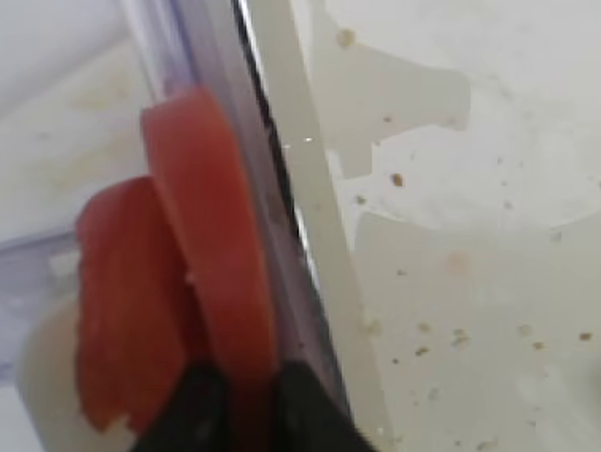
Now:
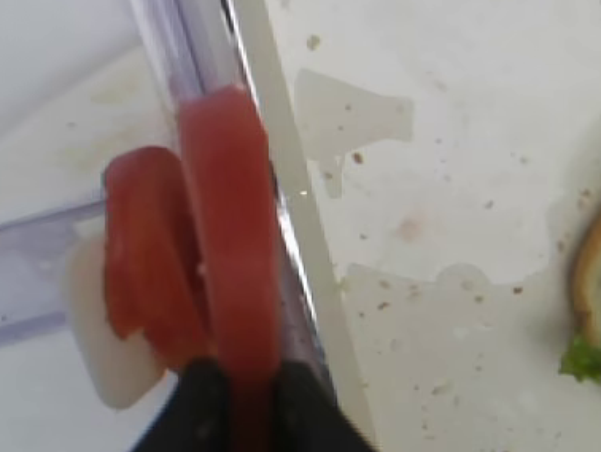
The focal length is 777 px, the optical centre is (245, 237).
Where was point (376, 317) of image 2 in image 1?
[412, 364]
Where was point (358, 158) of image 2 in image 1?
[398, 180]
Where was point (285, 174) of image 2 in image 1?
[307, 198]
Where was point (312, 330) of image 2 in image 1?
[336, 378]
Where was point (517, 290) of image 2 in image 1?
[585, 336]
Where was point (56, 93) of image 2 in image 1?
[25, 98]
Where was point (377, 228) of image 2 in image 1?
[418, 262]
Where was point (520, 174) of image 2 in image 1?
[598, 201]
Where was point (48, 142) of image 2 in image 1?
[17, 157]
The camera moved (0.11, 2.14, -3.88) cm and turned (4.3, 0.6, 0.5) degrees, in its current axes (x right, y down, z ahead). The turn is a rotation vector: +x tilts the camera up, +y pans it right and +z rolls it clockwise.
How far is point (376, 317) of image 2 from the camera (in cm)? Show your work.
Match in image 1: (412, 364)
Lens distortion: small
Corrected for the turn = (412, 364) rotated by (-4.3, -0.6, -0.5) degrees = (407, 423)
Parallax in y = 423 - 317 = 106 px
Pixels from centre = 423 - 237 = 186 px
Depth = (focal length * move down - pixels from centre * move ahead) / parallax = (777 * 2.14 - 186 * (-3.88)) / 106 = (1662.78 - (-721.68)) / 106 = 2384.46 / 106 = 22.5 cm
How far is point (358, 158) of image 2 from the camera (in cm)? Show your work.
Match in image 1: (398, 180)
Lens distortion: small
Corrected for the turn = (398, 180) rotated by (-4.3, -0.6, -0.5) degrees = (389, 237)
Parallax in y = 237 - 158 = 79 px
Pixels from centre = 237 - 237 = 0 px
Depth = (focal length * move down - pixels from centre * move ahead) / parallax = (777 * 2.14 - 0 * (-3.88)) / 79 = (1662.78 - 0) / 79 = 1662.78 / 79 = 21.0 cm
